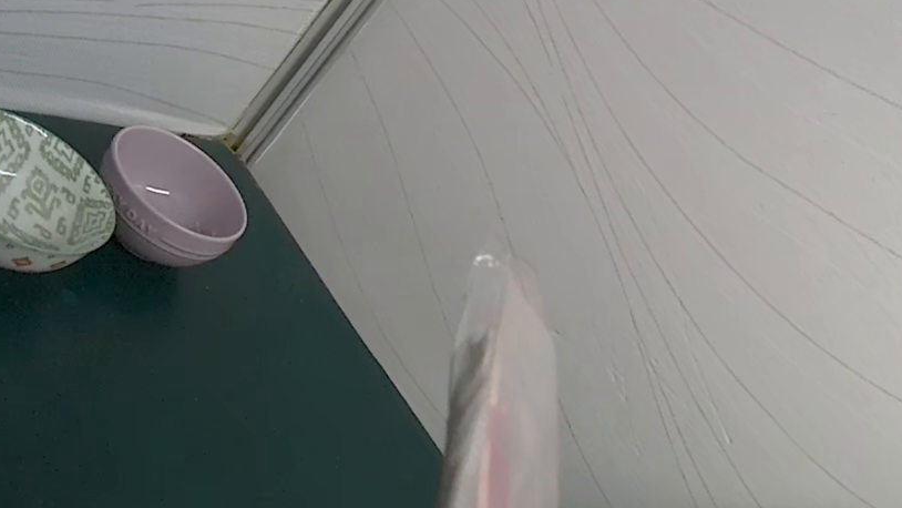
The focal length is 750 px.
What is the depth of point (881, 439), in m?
0.67
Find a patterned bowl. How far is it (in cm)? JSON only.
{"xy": [12, 193], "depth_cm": 48.0}
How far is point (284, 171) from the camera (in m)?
0.86
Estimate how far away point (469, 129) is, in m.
0.77
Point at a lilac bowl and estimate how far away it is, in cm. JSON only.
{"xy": [197, 234], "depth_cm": 56.8}
